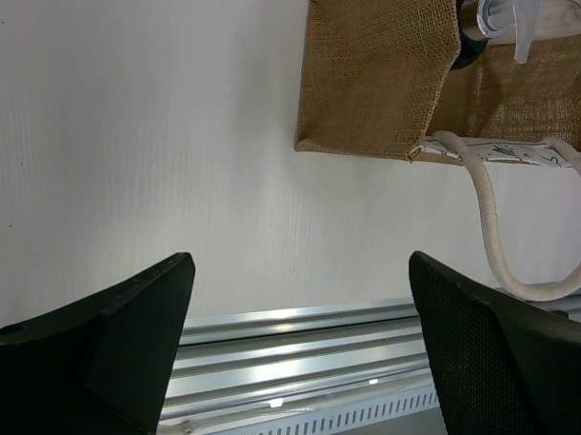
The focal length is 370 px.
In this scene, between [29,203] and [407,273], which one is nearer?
[29,203]

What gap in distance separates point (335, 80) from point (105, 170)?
0.198m

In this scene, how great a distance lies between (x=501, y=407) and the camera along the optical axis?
0.080m

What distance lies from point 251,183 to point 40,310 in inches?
7.94

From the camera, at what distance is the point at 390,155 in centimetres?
22.4

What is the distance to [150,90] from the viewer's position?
0.294 meters

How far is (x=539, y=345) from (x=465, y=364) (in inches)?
1.39

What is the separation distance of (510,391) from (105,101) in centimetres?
30.7

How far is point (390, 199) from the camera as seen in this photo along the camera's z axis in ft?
1.336

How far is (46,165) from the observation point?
27.8cm

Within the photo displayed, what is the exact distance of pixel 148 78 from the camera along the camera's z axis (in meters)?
0.291

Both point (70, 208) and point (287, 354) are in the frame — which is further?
point (287, 354)

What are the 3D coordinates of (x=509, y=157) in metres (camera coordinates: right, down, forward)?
(0.149, -0.041, 0.249)

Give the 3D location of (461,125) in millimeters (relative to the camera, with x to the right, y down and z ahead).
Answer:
(193, -105, 415)

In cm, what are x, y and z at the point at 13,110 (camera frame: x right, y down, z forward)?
(-19.7, -7.6, 26.4)

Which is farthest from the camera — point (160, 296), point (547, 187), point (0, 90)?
point (547, 187)

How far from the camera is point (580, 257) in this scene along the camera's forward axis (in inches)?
22.53

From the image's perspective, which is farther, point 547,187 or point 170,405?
point 547,187

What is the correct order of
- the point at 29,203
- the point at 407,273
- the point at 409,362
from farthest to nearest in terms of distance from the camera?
the point at 409,362
the point at 407,273
the point at 29,203

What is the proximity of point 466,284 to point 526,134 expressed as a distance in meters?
0.311

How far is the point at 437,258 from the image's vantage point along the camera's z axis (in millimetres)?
453

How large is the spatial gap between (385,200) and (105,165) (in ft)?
0.899

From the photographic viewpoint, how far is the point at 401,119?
22.6 centimetres
